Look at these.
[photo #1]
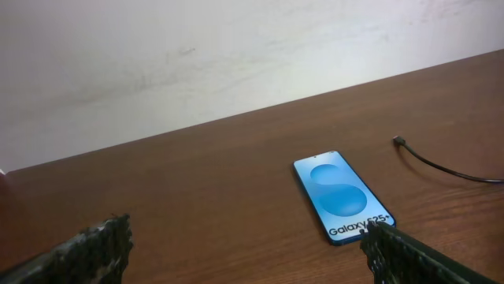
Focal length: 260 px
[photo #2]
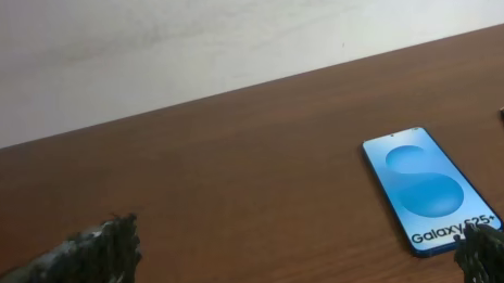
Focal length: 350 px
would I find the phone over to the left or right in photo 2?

right

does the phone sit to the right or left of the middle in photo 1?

right

